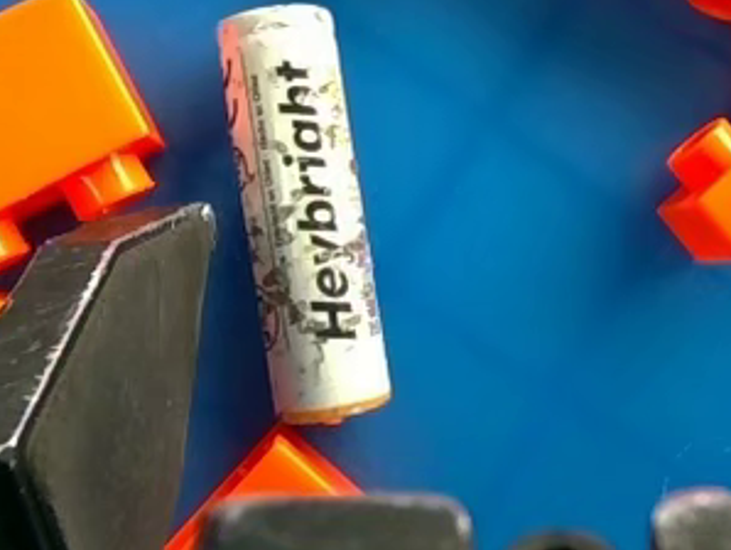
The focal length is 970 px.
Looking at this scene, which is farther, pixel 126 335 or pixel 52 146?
pixel 52 146

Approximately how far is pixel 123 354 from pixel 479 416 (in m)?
0.059

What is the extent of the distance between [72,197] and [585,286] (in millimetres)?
64

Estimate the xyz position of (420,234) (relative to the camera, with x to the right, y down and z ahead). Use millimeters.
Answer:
(7, -5, 125)

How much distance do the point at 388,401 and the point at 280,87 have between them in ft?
0.136

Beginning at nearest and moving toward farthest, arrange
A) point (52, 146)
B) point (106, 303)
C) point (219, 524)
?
point (219, 524) → point (106, 303) → point (52, 146)

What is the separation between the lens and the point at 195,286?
0.349ft

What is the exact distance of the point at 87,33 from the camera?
0.107 metres

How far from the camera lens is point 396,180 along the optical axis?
125mm

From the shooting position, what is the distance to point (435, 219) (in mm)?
125

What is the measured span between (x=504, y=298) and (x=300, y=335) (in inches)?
1.12

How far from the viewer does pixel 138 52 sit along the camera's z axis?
0.123 m

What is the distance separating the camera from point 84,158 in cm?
10.8

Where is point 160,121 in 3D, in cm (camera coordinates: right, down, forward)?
(-2.6, -1.9, 12.4)

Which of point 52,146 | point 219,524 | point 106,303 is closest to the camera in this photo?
point 219,524

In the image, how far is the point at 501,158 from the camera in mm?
126

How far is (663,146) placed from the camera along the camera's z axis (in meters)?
0.127

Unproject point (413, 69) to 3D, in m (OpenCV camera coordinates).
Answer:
(0.006, -0.027, 0.125)

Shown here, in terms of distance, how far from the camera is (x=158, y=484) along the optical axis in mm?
87

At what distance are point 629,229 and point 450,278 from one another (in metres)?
0.025

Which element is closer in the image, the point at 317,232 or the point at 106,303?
the point at 106,303

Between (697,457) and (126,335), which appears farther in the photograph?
(697,457)

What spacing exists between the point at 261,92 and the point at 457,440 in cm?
5.0
